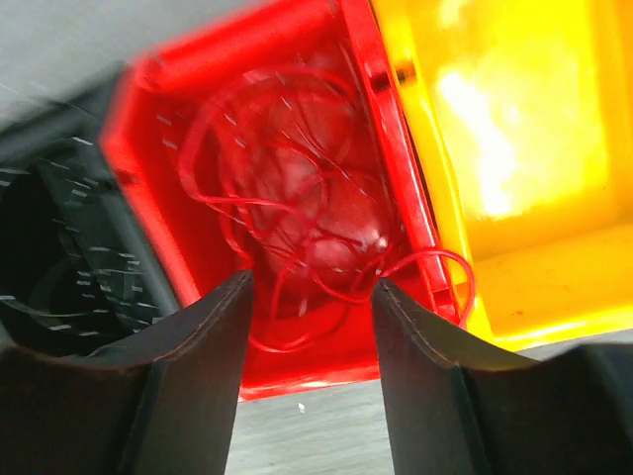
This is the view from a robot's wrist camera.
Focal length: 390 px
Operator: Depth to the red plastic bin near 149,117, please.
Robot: 18.0 centimeters
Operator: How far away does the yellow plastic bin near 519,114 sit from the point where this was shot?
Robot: 20.1 centimeters
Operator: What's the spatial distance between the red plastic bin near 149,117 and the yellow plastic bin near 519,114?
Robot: 18.6 centimeters
